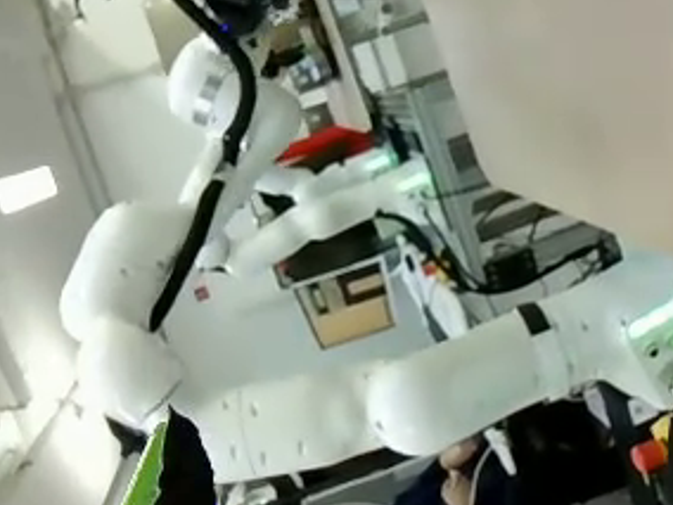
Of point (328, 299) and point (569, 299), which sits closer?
point (569, 299)

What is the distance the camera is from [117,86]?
622.0 centimetres

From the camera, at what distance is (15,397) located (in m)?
3.535

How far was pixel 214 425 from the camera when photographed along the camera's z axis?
36.30 inches

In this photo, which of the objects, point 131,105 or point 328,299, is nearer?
point 328,299

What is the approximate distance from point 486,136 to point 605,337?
0.931 feet

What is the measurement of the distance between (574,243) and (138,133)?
4457 millimetres

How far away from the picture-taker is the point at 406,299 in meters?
3.433

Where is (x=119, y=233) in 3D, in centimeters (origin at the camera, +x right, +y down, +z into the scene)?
(-26.1, -2.0, 102.2)

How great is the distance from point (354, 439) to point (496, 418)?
15.7 cm

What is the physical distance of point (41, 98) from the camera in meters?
5.489

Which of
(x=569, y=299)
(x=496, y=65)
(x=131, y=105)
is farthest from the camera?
(x=131, y=105)

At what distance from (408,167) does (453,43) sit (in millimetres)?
1466

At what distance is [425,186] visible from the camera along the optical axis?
7.983 feet

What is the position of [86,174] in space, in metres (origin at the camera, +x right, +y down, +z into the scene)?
(-1.804, -0.538, 6.059)

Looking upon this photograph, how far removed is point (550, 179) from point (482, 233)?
66.47 inches

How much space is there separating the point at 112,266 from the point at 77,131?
5437 mm

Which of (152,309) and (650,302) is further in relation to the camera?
(152,309)

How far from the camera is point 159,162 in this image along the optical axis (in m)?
6.365

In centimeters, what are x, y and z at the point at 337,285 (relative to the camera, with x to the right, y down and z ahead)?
(0.3, 12.8, 333.3)

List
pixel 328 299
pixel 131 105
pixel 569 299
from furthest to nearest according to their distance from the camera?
pixel 131 105 → pixel 328 299 → pixel 569 299

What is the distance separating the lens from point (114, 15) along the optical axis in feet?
20.073

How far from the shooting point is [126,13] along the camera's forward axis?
240.87 inches
